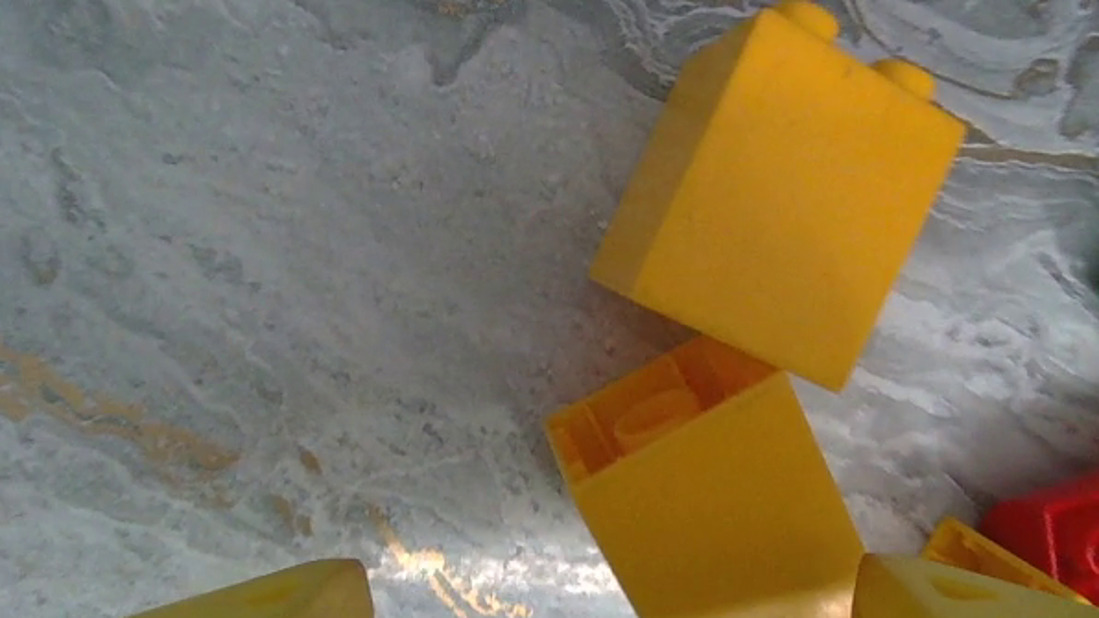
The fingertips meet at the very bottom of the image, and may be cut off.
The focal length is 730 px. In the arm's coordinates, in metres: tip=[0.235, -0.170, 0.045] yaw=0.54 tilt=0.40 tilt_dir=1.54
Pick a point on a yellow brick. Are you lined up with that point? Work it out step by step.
Yellow brick: pixel (710, 535)
Where the gripper would land: (609, 598)
Error right in the picture ~ 0.013 m
Error up in the picture ~ 0.008 m
Picture right, in the arm's axes = (cos(yaw), sin(yaw)) = (cos(0.54), sin(0.54)) = (0.858, 0.514)
Picture up, in the arm's axes = (-sin(yaw), cos(yaw)) = (-0.514, 0.858)
Move = error right * picture right + error up * picture up = 0.013 * (0.858, 0.514) + 0.008 * (-0.514, 0.858) = (0.007, 0.014) m
Target = tip + move = (0.235, -0.170) + (0.007, 0.014) = (0.242, -0.156) m
Length of the move = sqrt(0.007**2 + 0.014**2) = 0.016 m
Lined up (within 0.02 m)? 0.016 < 0.02, so yes
